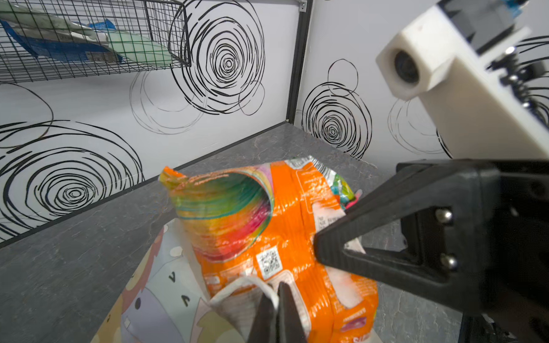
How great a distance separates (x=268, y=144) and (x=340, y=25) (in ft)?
1.415

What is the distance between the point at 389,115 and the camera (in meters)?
0.670

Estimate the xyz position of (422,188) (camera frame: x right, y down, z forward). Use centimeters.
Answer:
(7.0, 0.8, 9.8)

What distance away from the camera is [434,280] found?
0.103m

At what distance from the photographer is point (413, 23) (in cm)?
9.8

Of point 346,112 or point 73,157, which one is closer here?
point 73,157

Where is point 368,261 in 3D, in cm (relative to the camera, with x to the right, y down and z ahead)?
(5.1, 4.5, 11.1)

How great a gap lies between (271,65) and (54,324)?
0.791 m

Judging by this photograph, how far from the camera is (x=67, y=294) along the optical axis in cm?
35.9

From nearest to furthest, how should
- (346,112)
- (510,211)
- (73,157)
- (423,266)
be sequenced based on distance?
(510,211), (423,266), (73,157), (346,112)

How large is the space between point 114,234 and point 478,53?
0.590 meters

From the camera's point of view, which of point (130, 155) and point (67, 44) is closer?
point (67, 44)

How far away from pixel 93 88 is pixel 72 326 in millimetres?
412

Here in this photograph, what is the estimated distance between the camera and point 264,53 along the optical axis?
0.708m

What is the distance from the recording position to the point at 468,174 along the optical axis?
9.1 centimetres

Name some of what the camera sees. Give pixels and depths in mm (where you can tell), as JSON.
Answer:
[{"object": "orange packet", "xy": [304, 242], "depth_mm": 118}, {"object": "paper bag", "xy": [162, 290]}]

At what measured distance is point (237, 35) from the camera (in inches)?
24.14

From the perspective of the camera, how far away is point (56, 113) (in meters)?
0.423
